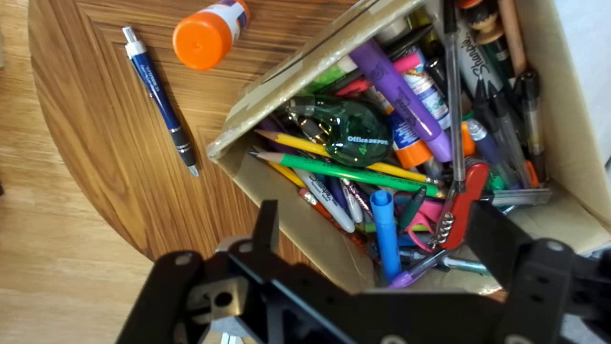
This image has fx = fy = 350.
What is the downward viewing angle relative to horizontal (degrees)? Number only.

58

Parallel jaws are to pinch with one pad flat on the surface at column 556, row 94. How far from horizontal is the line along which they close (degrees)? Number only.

8

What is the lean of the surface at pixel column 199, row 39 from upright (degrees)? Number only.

88

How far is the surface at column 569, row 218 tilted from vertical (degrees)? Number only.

7

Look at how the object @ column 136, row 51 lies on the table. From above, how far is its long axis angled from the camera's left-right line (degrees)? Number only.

76

